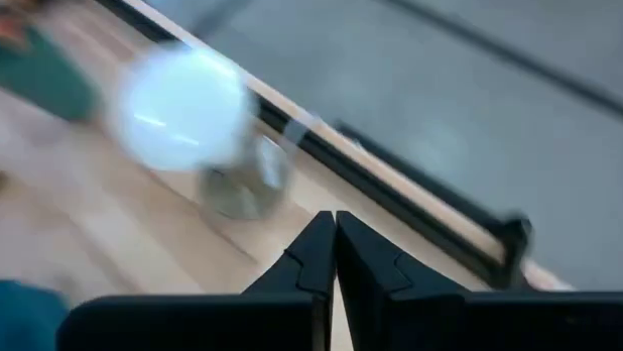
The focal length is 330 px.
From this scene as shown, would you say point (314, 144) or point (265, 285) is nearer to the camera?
point (265, 285)

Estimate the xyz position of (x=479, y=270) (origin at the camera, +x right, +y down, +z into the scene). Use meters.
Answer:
(0.161, 0.091, 0.314)

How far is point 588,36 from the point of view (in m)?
1.39

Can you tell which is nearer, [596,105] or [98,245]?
[98,245]

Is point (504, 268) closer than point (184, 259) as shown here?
Yes

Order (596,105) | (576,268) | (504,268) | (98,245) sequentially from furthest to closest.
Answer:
(596,105) → (576,268) → (98,245) → (504,268)

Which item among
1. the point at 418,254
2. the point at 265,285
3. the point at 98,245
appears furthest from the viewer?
the point at 98,245

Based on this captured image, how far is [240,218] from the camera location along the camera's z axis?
0.34 m

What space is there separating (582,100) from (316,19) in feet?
3.88

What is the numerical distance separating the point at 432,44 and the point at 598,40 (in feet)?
2.23

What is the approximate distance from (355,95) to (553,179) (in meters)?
0.81

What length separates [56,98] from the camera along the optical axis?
371mm

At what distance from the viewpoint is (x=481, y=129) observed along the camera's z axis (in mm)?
1286

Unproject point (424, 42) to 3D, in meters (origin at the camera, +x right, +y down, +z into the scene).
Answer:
(0.511, -0.597, 1.465)

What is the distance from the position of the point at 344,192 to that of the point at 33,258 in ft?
1.16

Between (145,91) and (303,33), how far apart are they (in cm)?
146.3

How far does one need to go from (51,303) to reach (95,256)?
0.06 metres

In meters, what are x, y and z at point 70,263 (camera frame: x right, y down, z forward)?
(-0.265, 0.097, 0.356)

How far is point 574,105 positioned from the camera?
128.5 centimetres

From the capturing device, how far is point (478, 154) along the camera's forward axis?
124.8 centimetres

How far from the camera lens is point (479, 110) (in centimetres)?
131.8

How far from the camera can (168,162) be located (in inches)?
8.15

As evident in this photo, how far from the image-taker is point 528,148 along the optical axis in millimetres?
1239
